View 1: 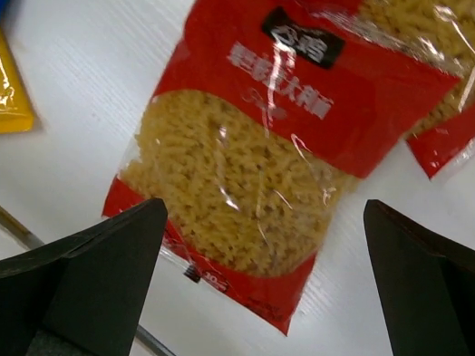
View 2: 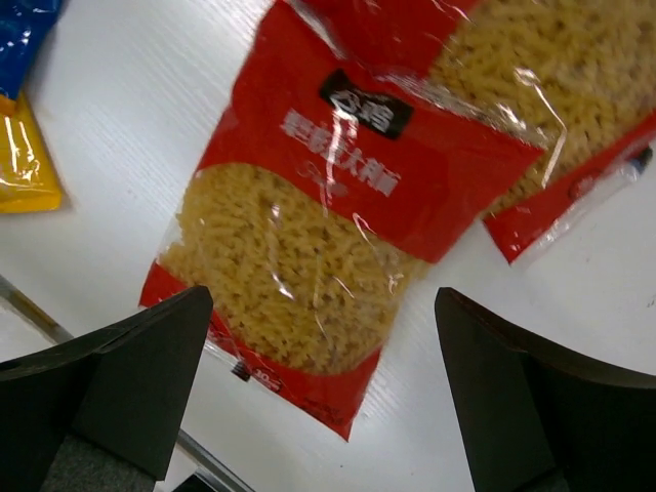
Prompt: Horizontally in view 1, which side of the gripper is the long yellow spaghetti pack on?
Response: left

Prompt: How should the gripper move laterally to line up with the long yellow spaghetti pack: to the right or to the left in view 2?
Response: left

